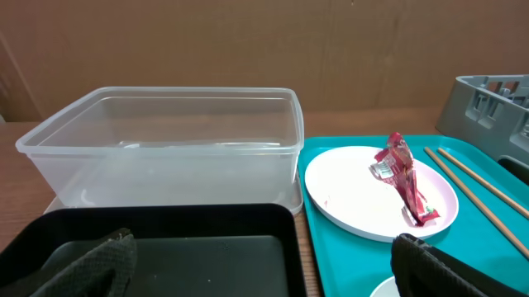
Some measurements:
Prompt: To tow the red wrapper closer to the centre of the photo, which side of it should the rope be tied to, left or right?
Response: left

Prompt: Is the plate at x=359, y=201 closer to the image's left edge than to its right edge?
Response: no

